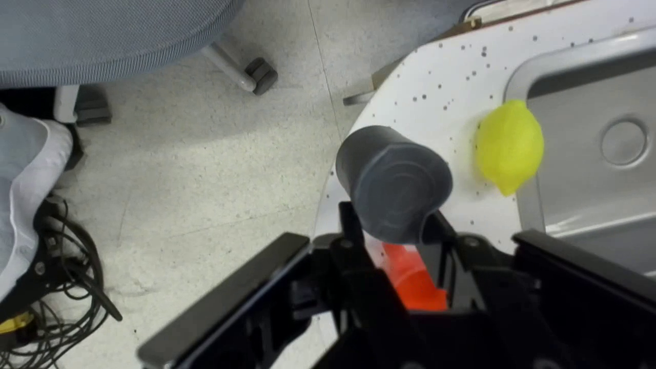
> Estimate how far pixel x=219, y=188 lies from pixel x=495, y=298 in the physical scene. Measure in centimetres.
83.0 centimetres.
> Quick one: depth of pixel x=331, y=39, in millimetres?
796 millimetres.
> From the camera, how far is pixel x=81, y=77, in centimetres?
38.3 centimetres.
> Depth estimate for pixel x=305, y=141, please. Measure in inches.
33.2 inches.
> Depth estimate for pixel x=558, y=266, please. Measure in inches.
4.5 inches.
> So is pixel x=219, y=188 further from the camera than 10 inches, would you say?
Yes.
